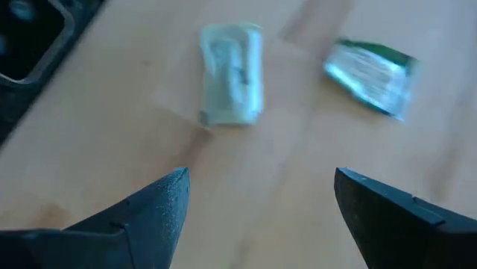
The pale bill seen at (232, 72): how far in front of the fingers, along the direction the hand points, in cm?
4.9 cm

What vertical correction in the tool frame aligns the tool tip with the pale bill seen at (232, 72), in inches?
1.6 in up

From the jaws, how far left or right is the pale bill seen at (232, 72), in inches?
0.6 in to the left

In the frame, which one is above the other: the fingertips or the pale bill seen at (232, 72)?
the pale bill seen at (232, 72)

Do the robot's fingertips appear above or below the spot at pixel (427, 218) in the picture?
above

